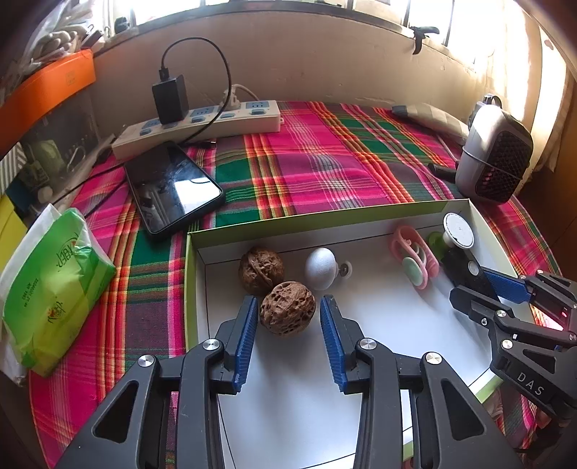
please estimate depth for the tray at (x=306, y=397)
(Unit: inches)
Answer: 4.0 in
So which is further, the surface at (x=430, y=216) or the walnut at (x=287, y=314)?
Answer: the surface at (x=430, y=216)
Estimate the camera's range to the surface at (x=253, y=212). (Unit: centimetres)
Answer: 17.8 cm
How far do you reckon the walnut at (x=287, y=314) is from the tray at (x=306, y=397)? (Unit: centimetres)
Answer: 5.1 cm
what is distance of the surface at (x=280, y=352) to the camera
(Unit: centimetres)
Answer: 11.6 cm
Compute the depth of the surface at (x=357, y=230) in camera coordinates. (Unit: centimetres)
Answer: 15.3 cm
